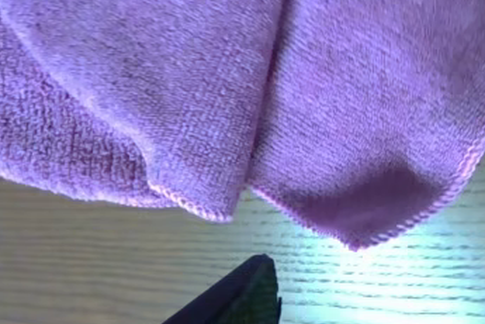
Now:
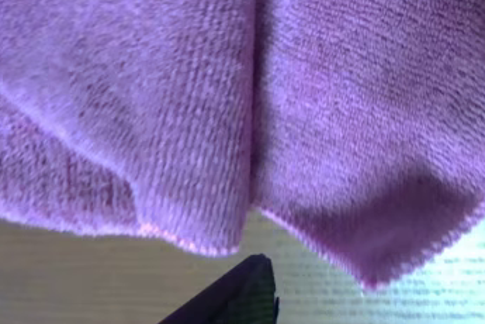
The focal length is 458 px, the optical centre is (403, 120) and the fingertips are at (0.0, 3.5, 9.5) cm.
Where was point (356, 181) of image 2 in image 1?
[342, 169]
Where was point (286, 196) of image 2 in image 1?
[277, 178]
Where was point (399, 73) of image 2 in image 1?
[392, 82]
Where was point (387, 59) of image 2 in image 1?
[383, 70]
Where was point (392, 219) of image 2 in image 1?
[370, 202]
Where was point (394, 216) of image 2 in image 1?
[372, 200]
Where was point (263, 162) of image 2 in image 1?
[262, 146]
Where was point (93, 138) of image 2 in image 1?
[123, 104]
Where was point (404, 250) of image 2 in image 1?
[382, 224]
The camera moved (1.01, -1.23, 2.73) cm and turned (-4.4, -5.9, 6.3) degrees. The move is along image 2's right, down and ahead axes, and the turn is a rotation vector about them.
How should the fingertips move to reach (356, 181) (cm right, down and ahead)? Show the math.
In image 1: (342, 169)
Lens distortion: small
Without the rotation = (342, 169) rotated by (4.4, 5.9, -6.3) degrees = (393, 137)
Shift in y = 137 - 181 = -44 px
Pixels from centre = 137 - 120 = 17 px
Depth = (focal length · move down - pixels from centre · move ahead) / shift = (458 · (-1.23) - 17 · 2.73) / (-44) = (-563.34 - 46.41) / (-44) = -609.75 / (-44) = 13.9 cm
Right of the camera = (x - centre x) · depth / focal length = (356 - 403) · 13.9 / 458 = -1.4 cm
Down from the camera = (y - centre y) · depth / focal length = (181 - 120) · 13.9 / 458 = 1.9 cm
Offset = (right, down, depth) - fingertips = (-1.4, 1.9, 13.9) - (0.0, 3.5, 9.5) = (-1.4, -1.6, 4.4) cm
If I closed now, would that point be between the fingertips? no
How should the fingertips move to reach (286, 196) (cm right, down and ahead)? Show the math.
In image 1: (277, 178)
Lens distortion: small
Without the rotation = (277, 178) rotated by (4.4, 5.9, -6.3) degrees = (332, 152)
Shift in x = 332 - 286 = 46 px
Pixels from centre = 332 - 403 = -71 px
Depth = (focal length · move right - pixels from centre · move ahead) / shift = (458 · 1.01 - (-71) · 2.73) / 46 = (462.58 - (-193.83)) / 46 = 656.41 / 46 = 14.3 cm
Right of the camera = (x - centre x) · depth / focal length = (286 - 403) · 14.3 / 458 = -3.7 cm
Down from the camera = (y - centre y) · depth / focal length = (196 - 120) · 14.3 / 458 = 2.4 cm
Offset = (right, down, depth) - fingertips = (-3.7, 2.4, 14.3) - (0.0, 3.5, 9.5) = (-3.7, -1.1, 4.8) cm
If I closed now, would that point be between the fingertips? no
